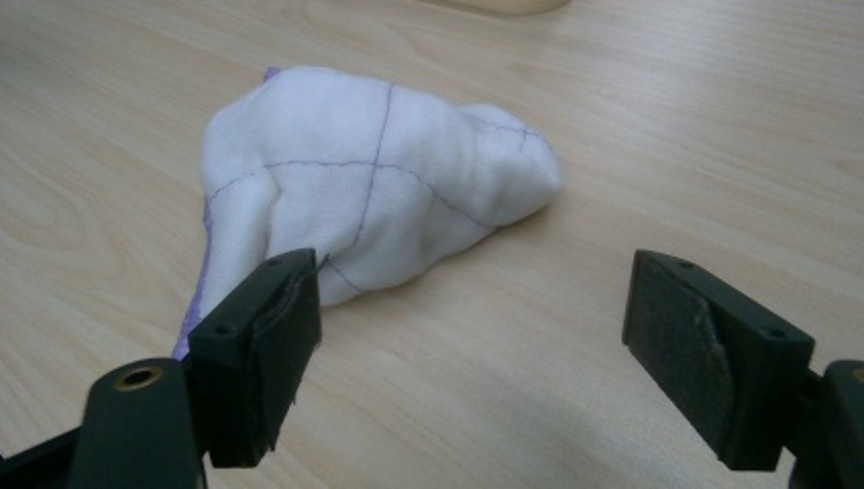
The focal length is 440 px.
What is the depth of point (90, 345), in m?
0.167
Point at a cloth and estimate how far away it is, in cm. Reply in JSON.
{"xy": [369, 174], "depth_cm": 13.8}
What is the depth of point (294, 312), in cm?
8.0
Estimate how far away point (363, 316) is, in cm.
16.0
